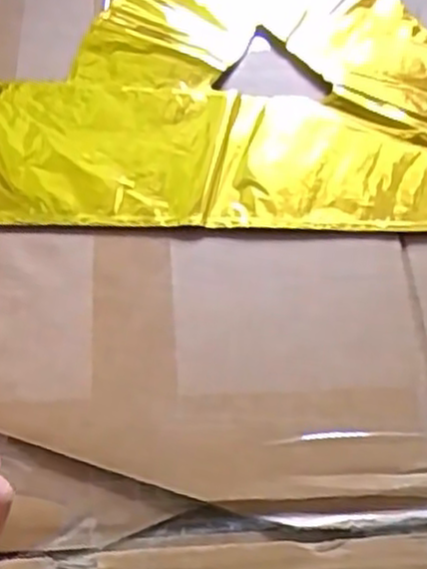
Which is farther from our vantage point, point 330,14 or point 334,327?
point 330,14

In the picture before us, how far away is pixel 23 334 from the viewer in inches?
14.75

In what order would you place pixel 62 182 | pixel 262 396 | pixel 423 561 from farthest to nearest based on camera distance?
pixel 62 182, pixel 262 396, pixel 423 561

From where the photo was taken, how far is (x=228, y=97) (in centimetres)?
47.2

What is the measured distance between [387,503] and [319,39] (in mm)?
324

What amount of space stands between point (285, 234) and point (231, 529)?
168 millimetres

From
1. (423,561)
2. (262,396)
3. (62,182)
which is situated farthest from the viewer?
(62,182)

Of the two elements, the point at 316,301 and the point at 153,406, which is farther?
the point at 316,301

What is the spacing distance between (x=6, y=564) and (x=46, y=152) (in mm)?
235

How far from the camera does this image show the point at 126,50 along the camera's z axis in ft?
1.62

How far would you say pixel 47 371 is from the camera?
1.188 ft

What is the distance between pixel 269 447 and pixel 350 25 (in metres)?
0.32

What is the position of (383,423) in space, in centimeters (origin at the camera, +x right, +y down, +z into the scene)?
(8.3, 6.8, 36.2)

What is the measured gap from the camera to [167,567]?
31.7cm

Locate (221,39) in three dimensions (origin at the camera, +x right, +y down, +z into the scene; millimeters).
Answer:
(5, -163, 507)

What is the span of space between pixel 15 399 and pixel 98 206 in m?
0.12

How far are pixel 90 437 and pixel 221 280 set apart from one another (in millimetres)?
112

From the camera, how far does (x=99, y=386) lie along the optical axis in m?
0.36

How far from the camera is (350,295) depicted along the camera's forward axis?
15.83 inches

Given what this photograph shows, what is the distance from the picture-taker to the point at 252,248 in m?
0.41

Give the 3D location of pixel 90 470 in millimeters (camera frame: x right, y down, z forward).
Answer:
(-57, 86, 339)

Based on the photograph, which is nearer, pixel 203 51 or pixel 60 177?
pixel 60 177

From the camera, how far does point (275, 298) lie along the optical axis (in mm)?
396
